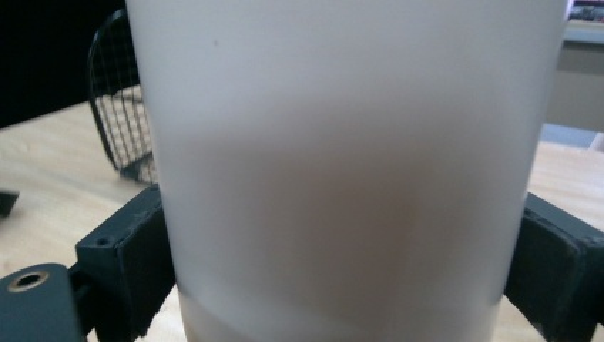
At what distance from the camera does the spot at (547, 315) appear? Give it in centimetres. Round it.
The spot at (547, 315) sits about 6 centimetres away.

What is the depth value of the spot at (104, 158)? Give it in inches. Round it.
Around 15 inches.

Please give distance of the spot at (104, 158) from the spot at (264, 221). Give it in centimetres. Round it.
It comes to 40 centimetres.

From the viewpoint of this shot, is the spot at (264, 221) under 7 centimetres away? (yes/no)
Yes

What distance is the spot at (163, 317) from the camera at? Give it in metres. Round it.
The camera is 0.21 metres from the spot at (163, 317).

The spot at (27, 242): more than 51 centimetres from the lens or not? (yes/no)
No

